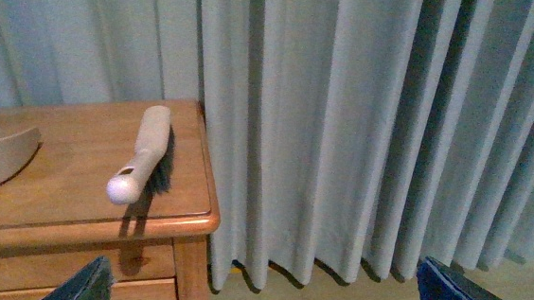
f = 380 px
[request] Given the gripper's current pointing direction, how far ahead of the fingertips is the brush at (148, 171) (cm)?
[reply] Something like 23.6 cm.
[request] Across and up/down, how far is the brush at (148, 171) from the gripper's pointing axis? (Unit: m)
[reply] It's 0.086 m left and 0.095 m down in the gripper's frame.
